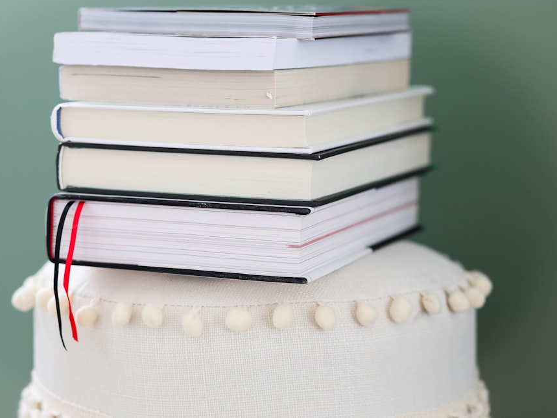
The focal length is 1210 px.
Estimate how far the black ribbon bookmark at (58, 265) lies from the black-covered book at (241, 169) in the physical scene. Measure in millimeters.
123 millimeters.

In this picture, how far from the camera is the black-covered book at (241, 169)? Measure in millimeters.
674 millimeters.

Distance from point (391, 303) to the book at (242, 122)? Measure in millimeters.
135 millimeters.

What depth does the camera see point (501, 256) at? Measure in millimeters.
903 millimeters.

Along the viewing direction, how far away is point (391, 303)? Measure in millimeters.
694 millimeters.

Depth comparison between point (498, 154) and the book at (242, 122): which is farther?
Point (498, 154).

